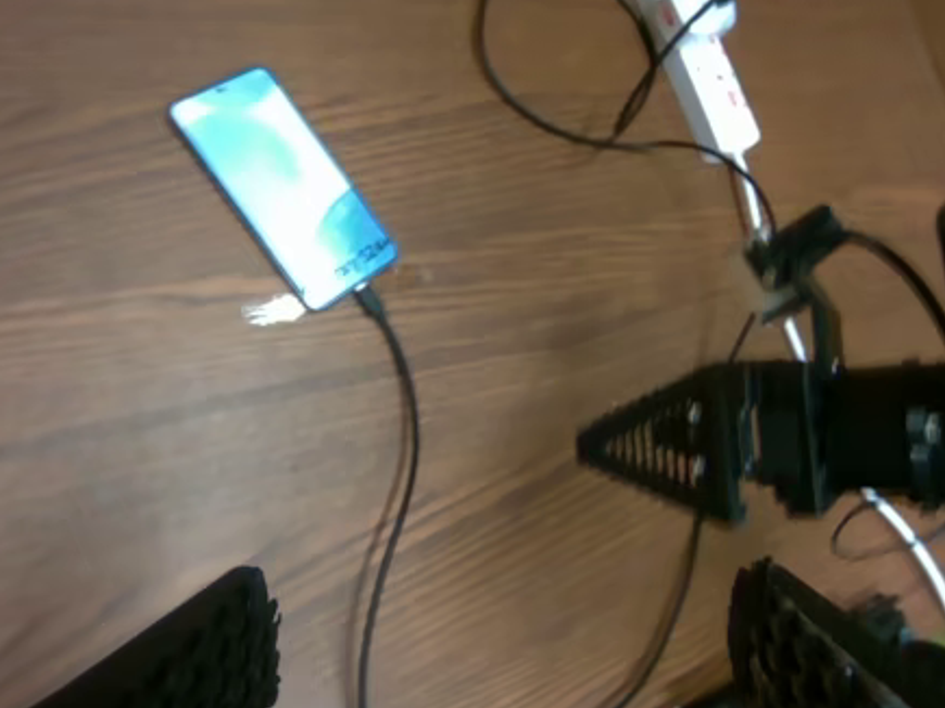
> What is the true length of the phone located at <240, 124>, not its size in pixels? (in metres) Tell me briefly.
Roughly 0.156 m.
